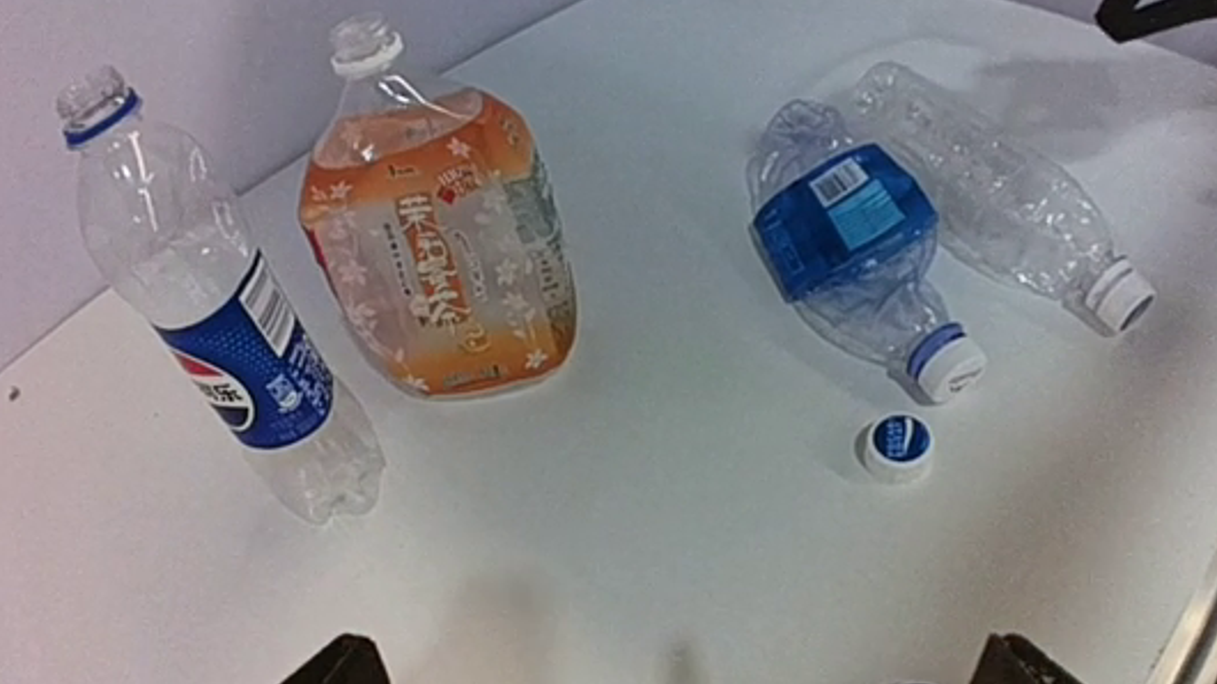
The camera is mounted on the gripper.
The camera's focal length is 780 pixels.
In a horizontally flipped copy of this photo, which side would the orange bottle at (430,219) be on compared with the white cap at (894,448), right or left? right
If the white cap at (894,448) were moved halfway toward the orange bottle at (430,219), would it then be right of the orange bottle at (430,219) in the camera's view? yes
Would a positive result for the width of the orange bottle at (430,219) minus the width of the white cap at (894,448) indicate a calculation mistake? no
